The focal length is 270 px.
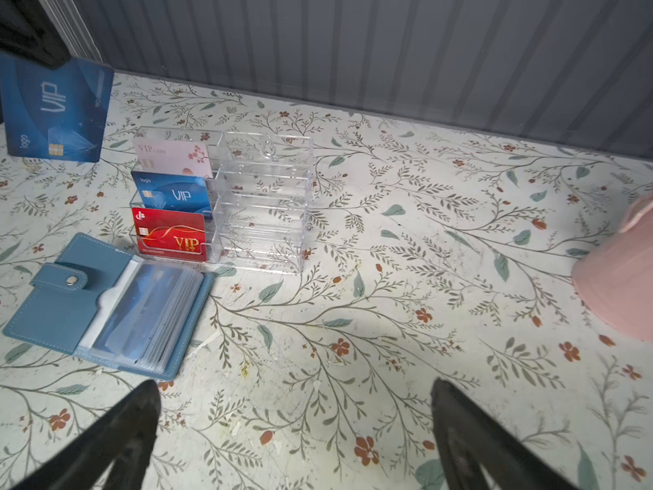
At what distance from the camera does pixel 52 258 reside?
0.984 ft

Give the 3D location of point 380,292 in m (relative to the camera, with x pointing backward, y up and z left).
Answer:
(-0.303, -0.047, -0.055)

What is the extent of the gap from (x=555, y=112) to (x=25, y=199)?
2.654 feet

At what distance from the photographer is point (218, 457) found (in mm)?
212

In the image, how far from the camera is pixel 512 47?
0.419 metres

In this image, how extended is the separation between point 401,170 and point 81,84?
370 millimetres

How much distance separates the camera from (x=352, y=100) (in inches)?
21.10

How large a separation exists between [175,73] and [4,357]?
592 mm

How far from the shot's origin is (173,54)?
0.557m

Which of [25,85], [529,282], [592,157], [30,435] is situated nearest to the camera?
[25,85]

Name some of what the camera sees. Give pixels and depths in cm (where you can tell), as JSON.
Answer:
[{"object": "tabletop", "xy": [387, 323], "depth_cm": 28.4}, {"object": "blue credit card", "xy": [54, 110], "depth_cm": 16.0}, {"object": "clear box", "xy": [259, 199]}]

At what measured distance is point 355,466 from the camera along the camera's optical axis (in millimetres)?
218

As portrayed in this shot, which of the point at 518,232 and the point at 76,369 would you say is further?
the point at 518,232

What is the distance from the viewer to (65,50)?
0.140 m

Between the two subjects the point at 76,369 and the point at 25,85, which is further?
the point at 76,369

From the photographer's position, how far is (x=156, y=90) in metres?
0.529

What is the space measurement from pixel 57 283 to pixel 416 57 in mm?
553

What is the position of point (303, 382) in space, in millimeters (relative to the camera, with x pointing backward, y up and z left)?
(-248, -115, 22)
